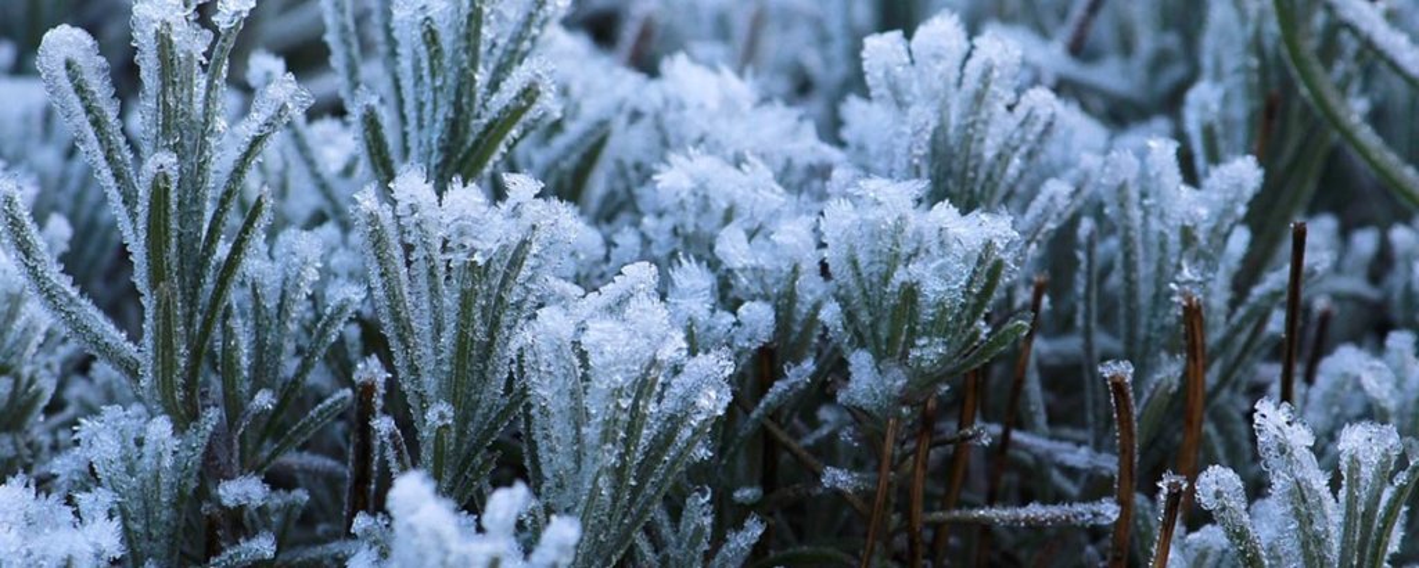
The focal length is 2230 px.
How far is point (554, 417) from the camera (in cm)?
31.9
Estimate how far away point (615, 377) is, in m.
0.31
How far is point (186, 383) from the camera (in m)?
0.34
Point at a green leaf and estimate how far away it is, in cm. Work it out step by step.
Position in the image: (227, 280)
Edge pixels: (187, 381), (268, 191)
Size in pixels = √((268 − 187)² + (381 − 191)²) = 207 px
Actual size ≈ 3.1 cm
Distance = focal length × actual size ÷ size in pixels = 2230 × 3.1 ÷ 207 = 33.4 cm
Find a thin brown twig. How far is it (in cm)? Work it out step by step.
Position in the image: (1016, 391)
Edge pixels: (988, 504), (1042, 274)
Size in pixels = √((1042 − 988)² + (504 − 274)²) = 236 px
Actual size ≈ 4.1 cm
Distance = focal length × actual size ÷ size in pixels = 2230 × 4.1 ÷ 236 = 38.7 cm
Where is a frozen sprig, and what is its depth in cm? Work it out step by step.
Position in the image: (463, 304)
Edge pixels: (452, 498), (469, 187)
Size in pixels = √((469 − 452)² + (498 − 187)²) = 311 px
Actual size ≈ 4.6 cm
Distance = focal length × actual size ÷ size in pixels = 2230 × 4.6 ÷ 311 = 33.0 cm
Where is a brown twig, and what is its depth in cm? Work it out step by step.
Position in the image: (1192, 394)
Edge pixels: (1184, 513), (1195, 297)
Size in pixels = √((1195 − 1184)² + (513 − 297)²) = 216 px
Actual size ≈ 3.6 cm
Distance = focal length × actual size ÷ size in pixels = 2230 × 3.6 ÷ 216 = 37.2 cm
